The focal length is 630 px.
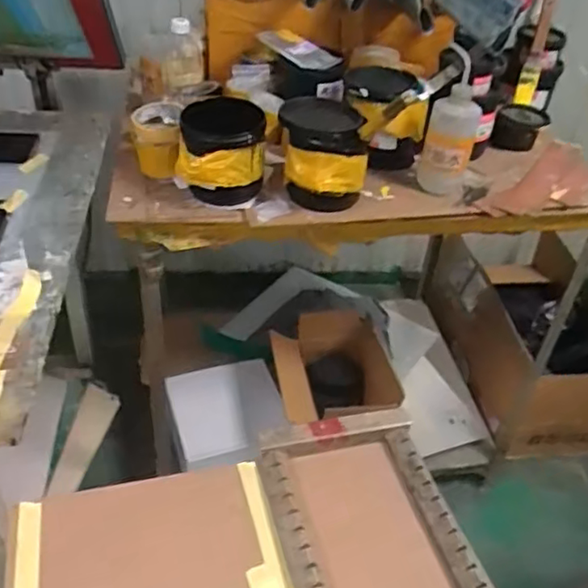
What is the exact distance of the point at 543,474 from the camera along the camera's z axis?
1855 millimetres

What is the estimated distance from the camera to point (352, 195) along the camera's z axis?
963 millimetres

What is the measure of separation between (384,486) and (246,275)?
1.510 metres

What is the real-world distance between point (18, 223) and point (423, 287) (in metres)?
1.467

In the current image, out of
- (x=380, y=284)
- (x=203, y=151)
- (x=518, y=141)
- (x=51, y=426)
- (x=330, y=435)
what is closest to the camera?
(x=330, y=435)

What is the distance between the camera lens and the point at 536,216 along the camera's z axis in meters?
1.020

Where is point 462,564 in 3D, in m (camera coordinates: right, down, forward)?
(0.162, 0.261, 0.606)

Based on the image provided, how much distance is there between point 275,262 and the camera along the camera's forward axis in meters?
2.136

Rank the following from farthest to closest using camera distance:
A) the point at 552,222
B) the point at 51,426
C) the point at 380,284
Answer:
the point at 380,284
the point at 51,426
the point at 552,222

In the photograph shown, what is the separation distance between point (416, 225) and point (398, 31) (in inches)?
21.55

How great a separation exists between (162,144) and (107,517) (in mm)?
609

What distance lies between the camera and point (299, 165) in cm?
91.4

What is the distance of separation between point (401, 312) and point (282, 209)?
3.581 feet

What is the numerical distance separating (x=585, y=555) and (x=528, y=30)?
112.6 centimetres

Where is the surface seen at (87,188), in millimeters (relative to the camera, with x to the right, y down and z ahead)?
(-298, -152, 909)

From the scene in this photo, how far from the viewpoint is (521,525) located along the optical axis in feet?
4.857

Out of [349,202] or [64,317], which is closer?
[349,202]

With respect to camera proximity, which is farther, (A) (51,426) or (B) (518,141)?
(A) (51,426)

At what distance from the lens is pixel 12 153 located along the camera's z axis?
0.991 m

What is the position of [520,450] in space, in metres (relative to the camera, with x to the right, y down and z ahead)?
(0.582, 0.401, 1.616)

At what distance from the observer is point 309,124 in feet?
2.945

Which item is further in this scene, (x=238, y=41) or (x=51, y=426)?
(x=51, y=426)

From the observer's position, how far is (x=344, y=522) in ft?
2.124
